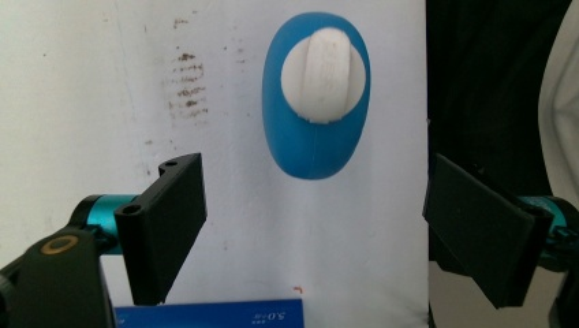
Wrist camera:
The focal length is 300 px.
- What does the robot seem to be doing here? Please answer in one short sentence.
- It seems to be getting ready to grasp an item on the white surface.
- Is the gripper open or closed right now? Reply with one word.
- Open
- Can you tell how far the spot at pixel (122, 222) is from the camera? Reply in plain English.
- Measured from the camera, the spot at pixel (122, 222) is 0.066 m away.
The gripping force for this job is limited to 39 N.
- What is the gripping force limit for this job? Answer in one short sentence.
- The gripping force limit is 39 N.
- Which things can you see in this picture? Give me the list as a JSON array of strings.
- ["blue oval object with a white top", "white surface with brown marks", "blue flat item with white print", "two black gripper fingers", "dark fabric-like area"]
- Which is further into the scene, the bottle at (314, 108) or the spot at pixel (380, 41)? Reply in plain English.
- For the bottle at (314, 108) versus the spot at pixel (380, 41), the deeper object is the spot at pixel (380, 41).
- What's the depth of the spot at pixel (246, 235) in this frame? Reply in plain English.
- The range from the camera to the spot at pixel (246, 235) is 0.323 m.
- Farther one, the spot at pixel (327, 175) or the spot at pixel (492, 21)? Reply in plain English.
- Of the spot at pixel (327, 175) and the spot at pixel (492, 21), the one sitting further away is the spot at pixel (492, 21).
